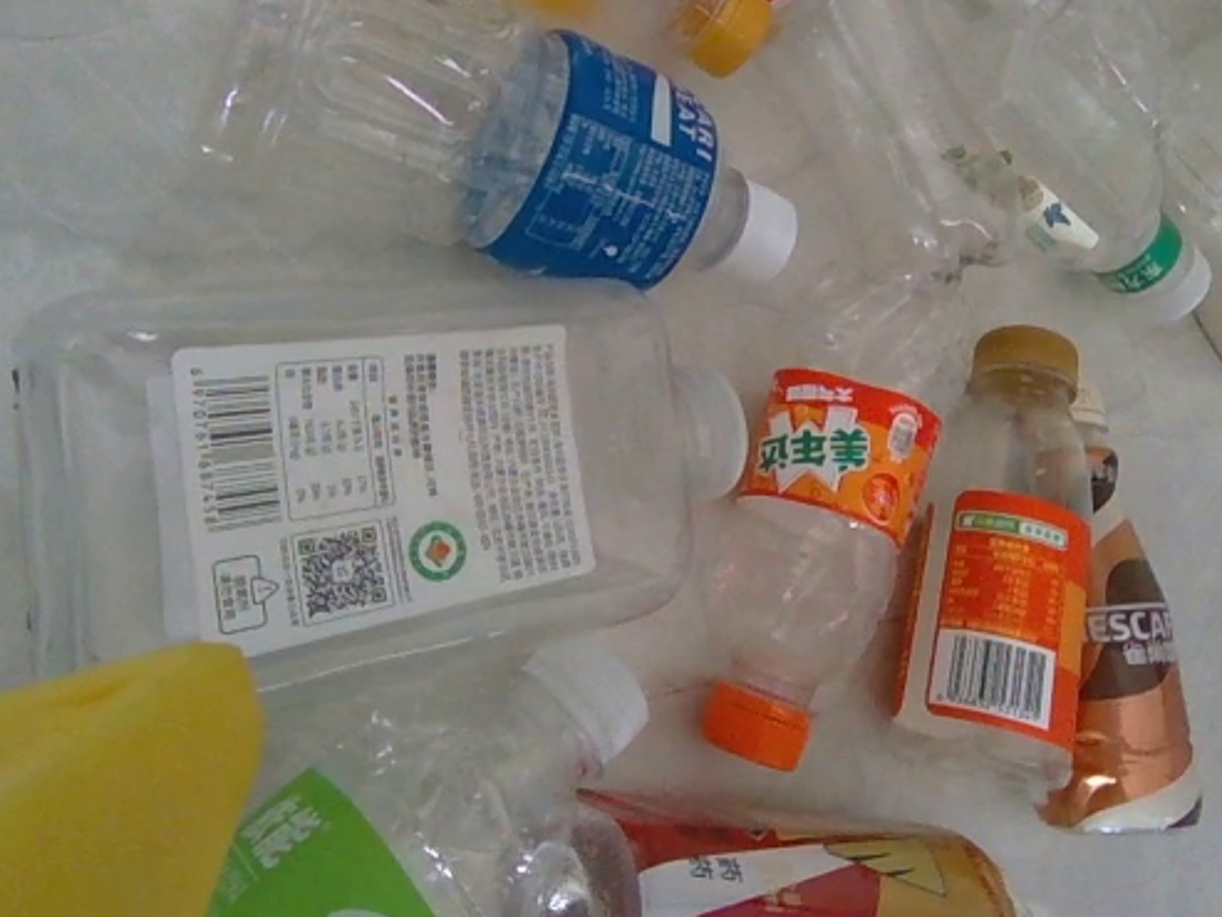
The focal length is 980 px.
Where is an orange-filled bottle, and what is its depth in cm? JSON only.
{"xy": [987, 680], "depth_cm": 30.1}
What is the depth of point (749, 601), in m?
0.290
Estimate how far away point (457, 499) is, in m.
0.215
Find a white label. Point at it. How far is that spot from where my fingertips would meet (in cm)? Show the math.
Where the fingertips would meet: pixel (742, 693), depth ≈ 9.3 cm
White label: pixel (370, 482), depth ≈ 20.4 cm
Ahead = object depth - fingertip depth = 20.4 - 9.3 = 11.1 cm
Right of the fingertips ≈ -7.7 cm
Down from the fingertips ≈ -0.2 cm
Distance = √(ahead² + right² + down²) = √(11.1² + (-7.7)² + (-0.2)²) = 13.5 cm
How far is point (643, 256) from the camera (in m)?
0.255
